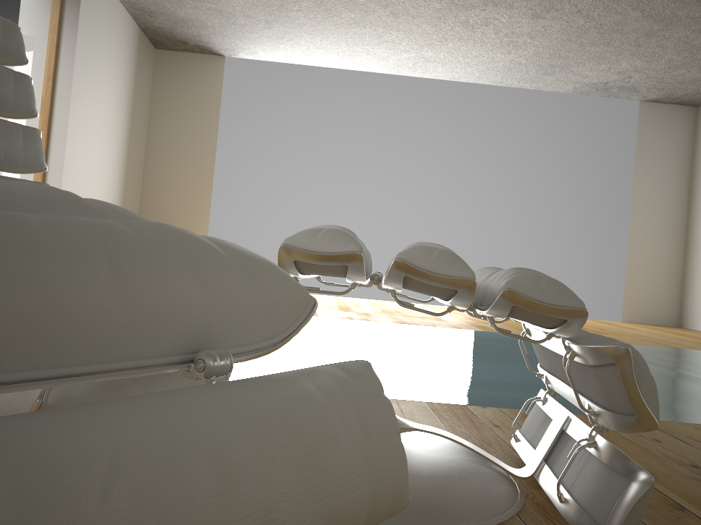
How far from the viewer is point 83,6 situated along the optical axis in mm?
4708

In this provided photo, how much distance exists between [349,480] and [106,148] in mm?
5675

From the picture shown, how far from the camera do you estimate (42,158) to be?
1.73m

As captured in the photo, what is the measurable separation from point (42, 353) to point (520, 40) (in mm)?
5819

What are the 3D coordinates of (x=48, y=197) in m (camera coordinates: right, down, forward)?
(-0.26, -0.06, 0.54)

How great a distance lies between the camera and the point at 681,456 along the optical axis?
1510 mm

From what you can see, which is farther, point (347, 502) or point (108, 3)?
point (108, 3)

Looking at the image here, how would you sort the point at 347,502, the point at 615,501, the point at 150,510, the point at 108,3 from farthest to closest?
the point at 108,3
the point at 615,501
the point at 347,502
the point at 150,510

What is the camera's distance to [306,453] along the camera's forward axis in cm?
37

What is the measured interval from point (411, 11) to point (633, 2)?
1.65 m

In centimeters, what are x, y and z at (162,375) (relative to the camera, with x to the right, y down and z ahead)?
(-37, 22, 127)

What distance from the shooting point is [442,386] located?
2.12 metres

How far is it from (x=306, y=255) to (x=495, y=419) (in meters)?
1.00

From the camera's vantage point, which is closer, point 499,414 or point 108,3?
point 499,414

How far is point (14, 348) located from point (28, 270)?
0.04 m

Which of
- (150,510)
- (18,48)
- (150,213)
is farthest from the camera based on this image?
(150,213)

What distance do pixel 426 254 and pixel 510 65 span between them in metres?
5.85

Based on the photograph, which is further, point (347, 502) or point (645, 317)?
point (645, 317)

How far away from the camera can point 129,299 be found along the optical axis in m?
0.40

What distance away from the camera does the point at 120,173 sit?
5990 mm

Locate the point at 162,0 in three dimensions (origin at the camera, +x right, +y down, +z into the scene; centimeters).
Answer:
(-159, -223, 538)

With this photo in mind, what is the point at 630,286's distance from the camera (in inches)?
278

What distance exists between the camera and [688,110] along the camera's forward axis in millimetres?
7100
